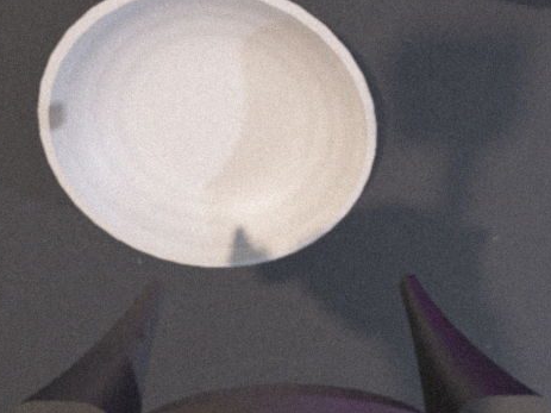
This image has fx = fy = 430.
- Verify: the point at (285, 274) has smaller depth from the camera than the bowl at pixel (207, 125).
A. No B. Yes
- A. No
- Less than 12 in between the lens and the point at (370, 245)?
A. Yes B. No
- A. Yes
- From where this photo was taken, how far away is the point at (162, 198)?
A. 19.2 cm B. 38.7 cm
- A. 19.2 cm
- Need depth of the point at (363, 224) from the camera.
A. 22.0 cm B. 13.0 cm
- A. 22.0 cm
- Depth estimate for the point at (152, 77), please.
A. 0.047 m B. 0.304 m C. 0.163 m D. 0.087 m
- C. 0.163 m
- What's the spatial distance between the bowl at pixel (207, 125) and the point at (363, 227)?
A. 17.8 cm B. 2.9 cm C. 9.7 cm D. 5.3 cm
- C. 9.7 cm
